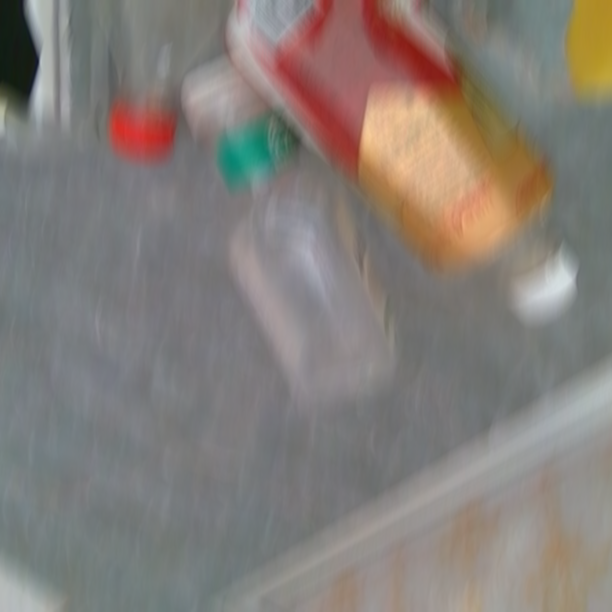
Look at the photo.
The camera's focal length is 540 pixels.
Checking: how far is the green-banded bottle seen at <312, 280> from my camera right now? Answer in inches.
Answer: 9.8
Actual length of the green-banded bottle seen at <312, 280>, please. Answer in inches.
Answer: 6.3
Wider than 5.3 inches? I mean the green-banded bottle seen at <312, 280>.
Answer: No.
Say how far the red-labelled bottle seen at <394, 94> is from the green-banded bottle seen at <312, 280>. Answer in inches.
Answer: 3.6
